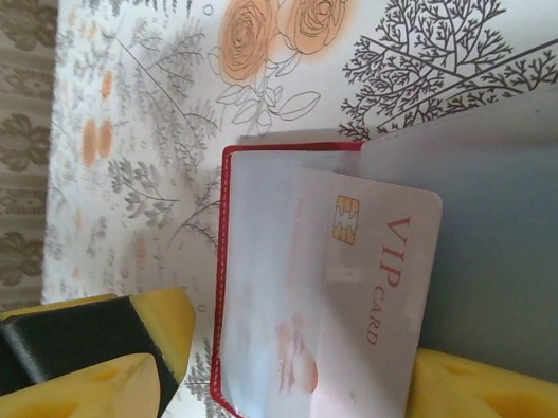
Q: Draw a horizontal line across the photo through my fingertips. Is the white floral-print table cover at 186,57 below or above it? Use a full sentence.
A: In the photo, the white floral-print table cover at 186,57 is above the fingertips.
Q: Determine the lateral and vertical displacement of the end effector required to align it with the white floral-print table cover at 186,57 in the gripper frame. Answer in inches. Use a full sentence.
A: In the gripper frame, pointing the fingers straight at the white floral-print table cover at 186,57 calls for a shift of 1.8 in to the left and 2.2 in up.
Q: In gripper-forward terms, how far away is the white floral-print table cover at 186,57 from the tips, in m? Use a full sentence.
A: The approach depth from the fingertips to the white floral-print table cover at 186,57 is about 0.150 m.
